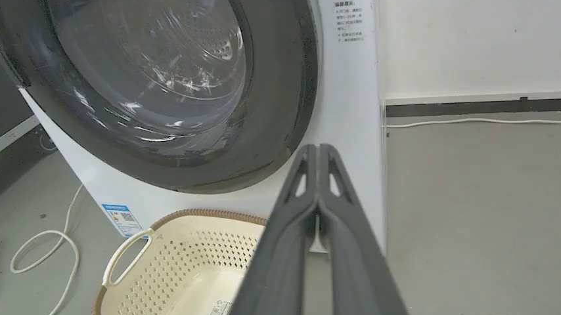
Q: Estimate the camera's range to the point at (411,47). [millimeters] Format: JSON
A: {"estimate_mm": 849}
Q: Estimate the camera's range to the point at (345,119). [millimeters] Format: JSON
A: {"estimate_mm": 432}
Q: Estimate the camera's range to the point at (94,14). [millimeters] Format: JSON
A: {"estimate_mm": 473}
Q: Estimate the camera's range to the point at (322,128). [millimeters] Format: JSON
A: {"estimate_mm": 451}
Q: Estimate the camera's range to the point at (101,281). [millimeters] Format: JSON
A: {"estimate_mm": 752}
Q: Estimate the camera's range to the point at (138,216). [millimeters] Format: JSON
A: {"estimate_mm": 726}
